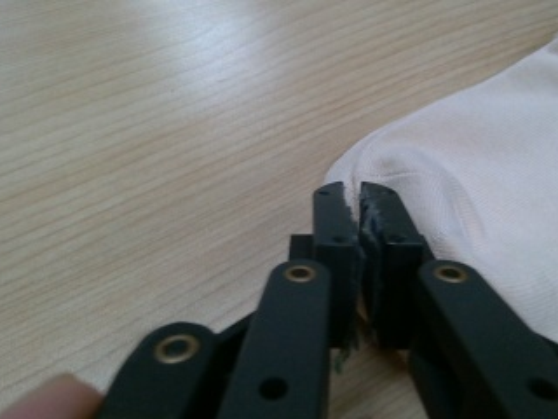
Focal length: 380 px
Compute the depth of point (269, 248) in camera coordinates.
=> The range from the camera to point (269, 248) is 11.6cm.
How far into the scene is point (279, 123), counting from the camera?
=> Looking through the camera, point (279, 123) is about 14.2cm away.
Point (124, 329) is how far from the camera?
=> Seen from the camera, point (124, 329) lies at a depth of 10.7cm.
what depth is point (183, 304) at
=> In camera coordinates, point (183, 304) has a depth of 10.9cm.
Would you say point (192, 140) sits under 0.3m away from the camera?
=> yes
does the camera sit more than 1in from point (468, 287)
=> yes
